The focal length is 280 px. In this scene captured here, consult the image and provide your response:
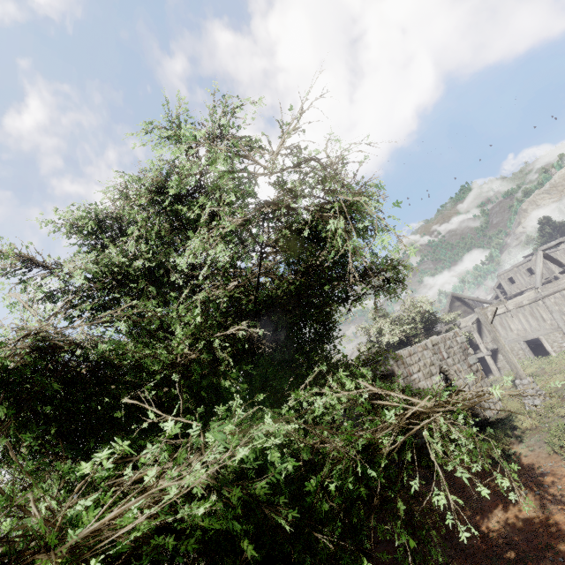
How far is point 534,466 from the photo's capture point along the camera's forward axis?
927cm

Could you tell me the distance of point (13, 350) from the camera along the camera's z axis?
7.97 feet

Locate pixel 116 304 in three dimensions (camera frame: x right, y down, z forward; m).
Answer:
(-3.39, 0.44, 5.78)

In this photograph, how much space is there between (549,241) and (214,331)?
102 metres

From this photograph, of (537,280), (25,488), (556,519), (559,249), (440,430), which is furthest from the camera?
(559,249)

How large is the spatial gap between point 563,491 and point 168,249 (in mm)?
12094

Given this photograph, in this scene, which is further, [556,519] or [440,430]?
[556,519]

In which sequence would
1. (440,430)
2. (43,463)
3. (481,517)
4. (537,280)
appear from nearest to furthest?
1. (440,430)
2. (43,463)
3. (481,517)
4. (537,280)

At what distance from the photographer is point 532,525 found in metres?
7.22

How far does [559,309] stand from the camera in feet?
67.9

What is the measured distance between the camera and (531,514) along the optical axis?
761cm

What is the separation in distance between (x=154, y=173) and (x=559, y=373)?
20654 millimetres

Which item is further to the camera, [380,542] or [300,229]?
[380,542]

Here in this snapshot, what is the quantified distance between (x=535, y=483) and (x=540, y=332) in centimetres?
1817

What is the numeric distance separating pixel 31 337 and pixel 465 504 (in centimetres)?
1263

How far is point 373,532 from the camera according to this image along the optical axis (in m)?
10.2

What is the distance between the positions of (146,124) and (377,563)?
1338cm

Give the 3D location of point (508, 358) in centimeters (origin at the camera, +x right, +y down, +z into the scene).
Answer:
(1058, 357, 1320)

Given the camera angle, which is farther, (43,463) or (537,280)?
(537,280)

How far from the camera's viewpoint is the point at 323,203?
3.71 m

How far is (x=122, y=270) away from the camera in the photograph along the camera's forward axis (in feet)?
16.8

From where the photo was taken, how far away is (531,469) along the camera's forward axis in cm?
916

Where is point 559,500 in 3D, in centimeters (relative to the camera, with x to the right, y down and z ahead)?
(747, 587, 762)
